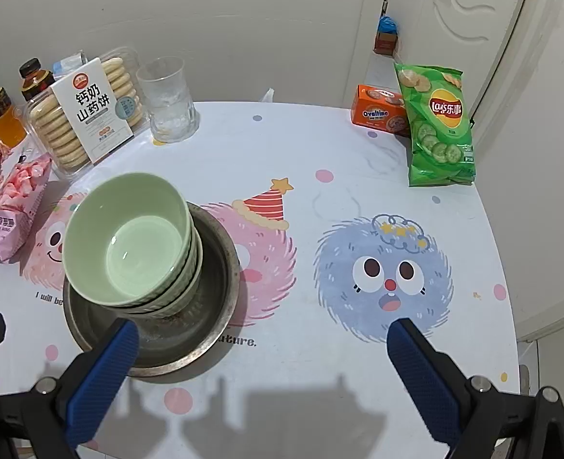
[request] Kindly provide the distance between point (x=82, y=160) and point (x=107, y=303). In centimeters, please.
[reply] 32 centimetres
[request] I need to know which is nearer the camera, point (x=215, y=149) or point (x=46, y=332).
[reply] point (x=46, y=332)
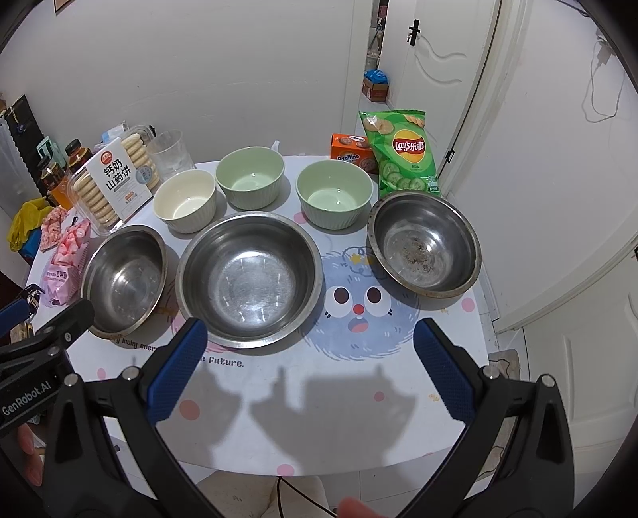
[request] Kindly provide the distance between point (x=204, y=201) and point (x=491, y=141). In centimeters, please.
[reply] 130 centimetres
[request] I need to know which is nearer the camera, point (x=262, y=178) or point (x=473, y=127).
[reply] point (x=262, y=178)
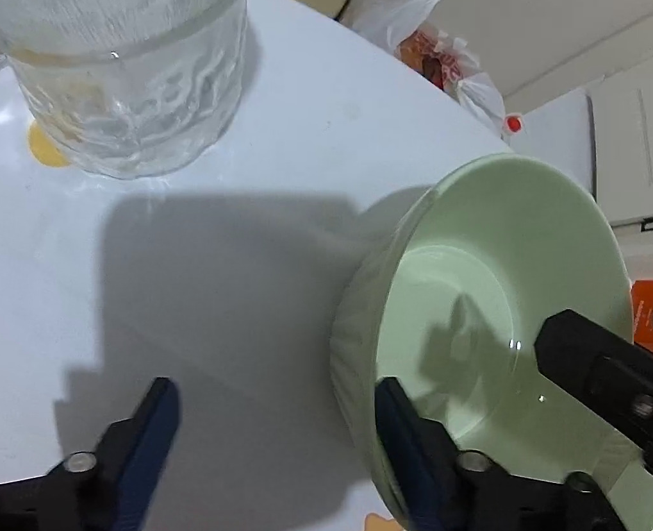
[request] Kindly provide the distance between point (x=333, y=202) and point (x=594, y=428). In centimeters, please.
[reply] 13 centimetres
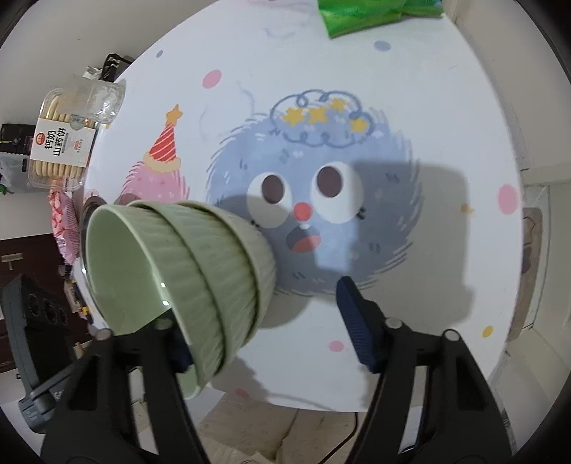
[request] Kindly provide the distance between point (x=114, y=125) and point (x=423, y=257). In centimeters, please.
[reply] 46 centimetres
